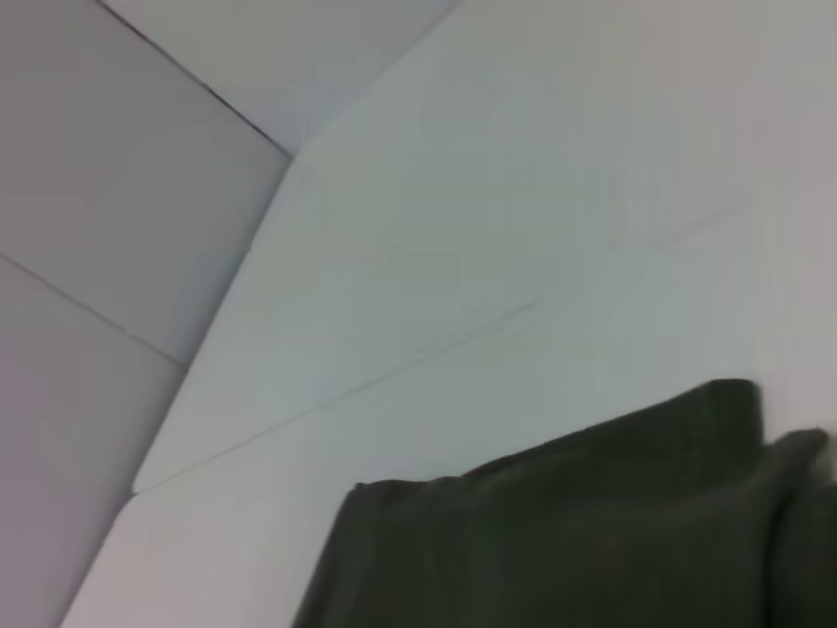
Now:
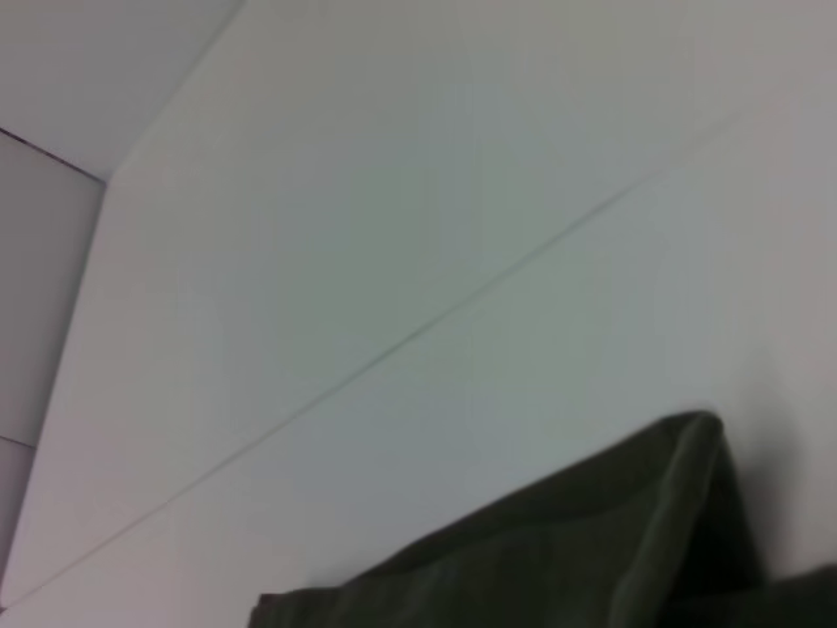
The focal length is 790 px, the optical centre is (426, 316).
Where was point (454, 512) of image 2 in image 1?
[528, 443]
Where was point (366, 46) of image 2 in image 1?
[541, 63]
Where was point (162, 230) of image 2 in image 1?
[331, 202]
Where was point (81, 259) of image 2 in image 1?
[257, 219]
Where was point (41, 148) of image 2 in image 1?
[244, 117]
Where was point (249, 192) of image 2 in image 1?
[412, 177]
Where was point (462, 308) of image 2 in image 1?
[572, 285]
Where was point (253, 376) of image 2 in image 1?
[384, 326]
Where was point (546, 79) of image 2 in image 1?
[688, 104]
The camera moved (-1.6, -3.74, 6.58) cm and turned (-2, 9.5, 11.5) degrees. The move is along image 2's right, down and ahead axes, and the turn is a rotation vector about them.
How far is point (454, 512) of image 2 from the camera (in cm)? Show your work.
Same point in image 1: (528, 443)
Lens distortion: small
Without the rotation = (528, 443) rotated by (2, -9.5, -11.5) degrees = (417, 404)
Shift in y = 404 − 512 = -108 px
Pixels from centre = 404 − 316 = 88 px
Depth = (focal length × move down − pixels from centre × move ahead) ÷ shift = (790 × (-3.74) − 88 × 6.58) ÷ (-108) = (-2954.6 − 579.04) ÷ (-108) = -3533.64 ÷ (-108) = 32.7 cm
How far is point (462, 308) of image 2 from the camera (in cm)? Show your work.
Same point in image 1: (572, 285)
Lens distortion: small
Without the rotation = (572, 285) rotated by (2, -9.5, -11.5) degrees = (429, 243)
Shift in y = 243 − 308 = -65 px
Pixels from centre = 243 − 316 = -73 px
Depth = (focal length × move down − pixels from centre × move ahead) ÷ shift = (790 × (-3.74) − (-73) × 6.58) ÷ (-65) = (-2954.6 − (-480.34)) ÷ (-65) = -2474.26 ÷ (-65) = 38.1 cm
